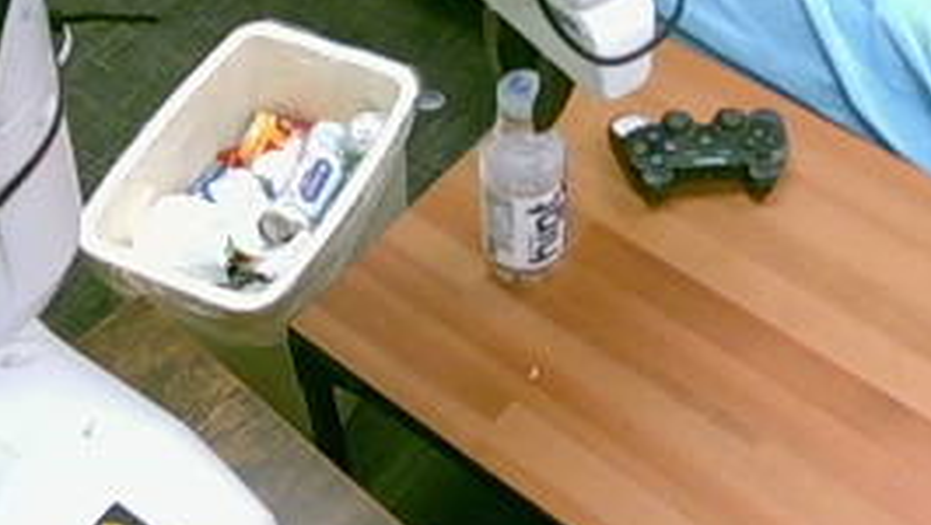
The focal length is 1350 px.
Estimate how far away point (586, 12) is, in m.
0.807
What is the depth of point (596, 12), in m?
0.808
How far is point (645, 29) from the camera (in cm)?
83.1
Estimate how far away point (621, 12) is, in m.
0.815
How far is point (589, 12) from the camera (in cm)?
80.6
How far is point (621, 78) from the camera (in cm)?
84.1
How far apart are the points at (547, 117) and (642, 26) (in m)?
0.137
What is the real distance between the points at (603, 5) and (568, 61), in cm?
6.5
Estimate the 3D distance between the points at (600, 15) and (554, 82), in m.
0.110
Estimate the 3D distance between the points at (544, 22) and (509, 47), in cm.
9.7
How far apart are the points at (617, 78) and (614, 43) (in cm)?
2.9
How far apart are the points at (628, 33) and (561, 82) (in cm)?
10.0
